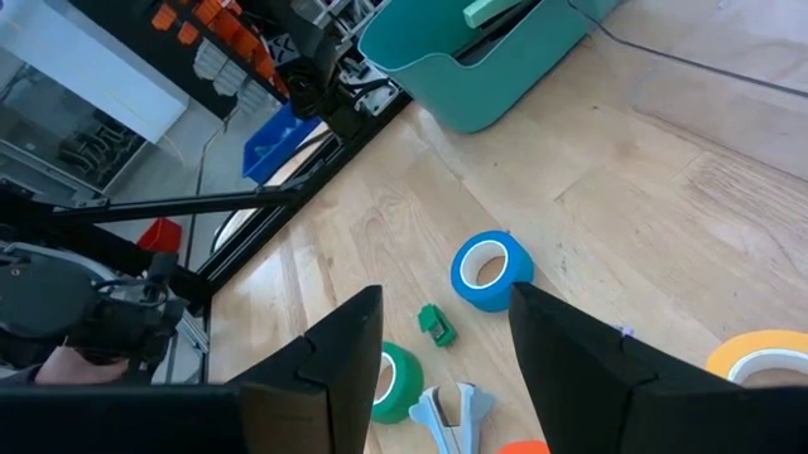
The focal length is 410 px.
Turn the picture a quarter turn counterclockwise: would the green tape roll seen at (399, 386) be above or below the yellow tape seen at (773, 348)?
below
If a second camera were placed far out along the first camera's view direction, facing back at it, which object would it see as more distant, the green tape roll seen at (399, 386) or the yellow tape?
the yellow tape
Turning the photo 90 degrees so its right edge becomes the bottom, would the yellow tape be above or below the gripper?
below
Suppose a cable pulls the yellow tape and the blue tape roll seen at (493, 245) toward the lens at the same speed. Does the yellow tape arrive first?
yes
